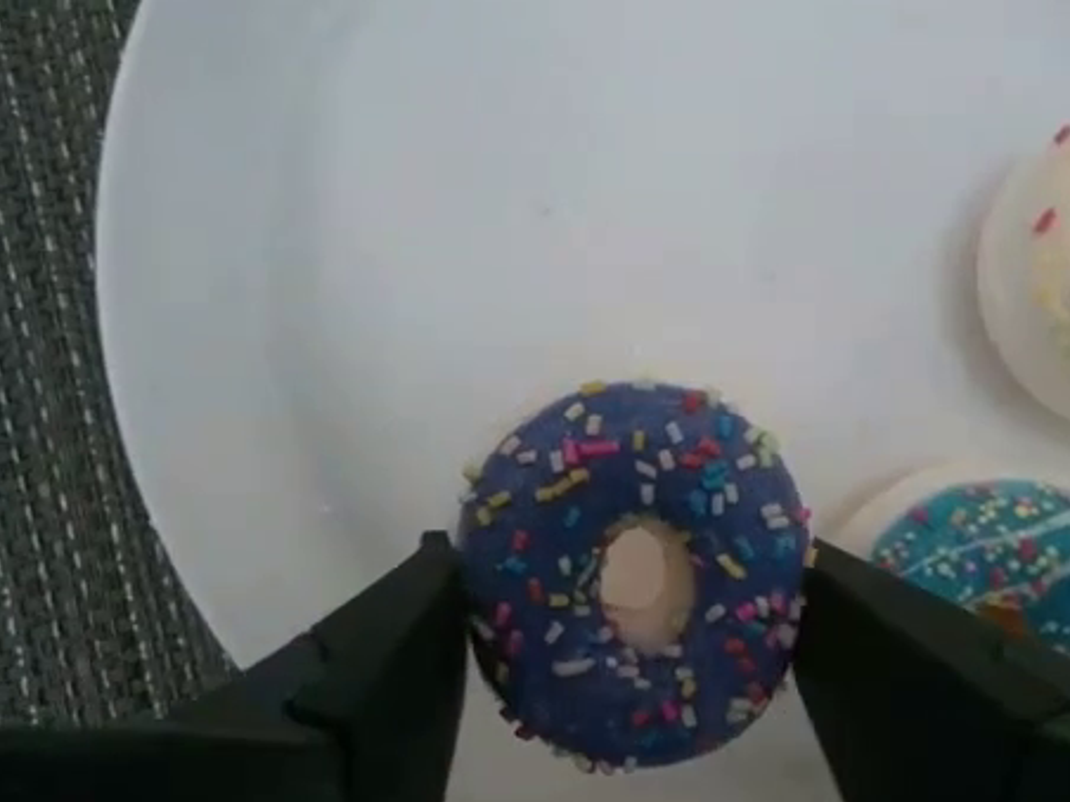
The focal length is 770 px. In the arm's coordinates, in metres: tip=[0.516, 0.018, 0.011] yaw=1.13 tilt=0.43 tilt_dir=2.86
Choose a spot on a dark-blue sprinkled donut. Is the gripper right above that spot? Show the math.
Dark-blue sprinkled donut: pixel (635, 571)
Going straight down, the gripper lands at: (631, 562)
Offset right in the image ≈ 0.000 m
Offset up in the image ≈ 0.001 m
Image right, in the arm's axes = (cos(yaw), sin(yaw)) = (cos(1.13), sin(1.13)) = (0.427, 0.904)
Image up, in the arm's axes = (-sin(yaw), cos(yaw)) = (-0.904, 0.427)
Move = offset right · image right + offset up · image up = 0.000 · (0.427, 0.904) + 0.001 · (-0.904, 0.427) = (-0.001, 0.000) m
Target = tip + move = (0.516, 0.018) + (-0.001, 0.000) = (0.515, 0.018) m
Distance to move = √((-0.001)² + 0.000²) = 0.001 m
Lined up (within 0.02 m)? 0.001 < 0.02, so yes
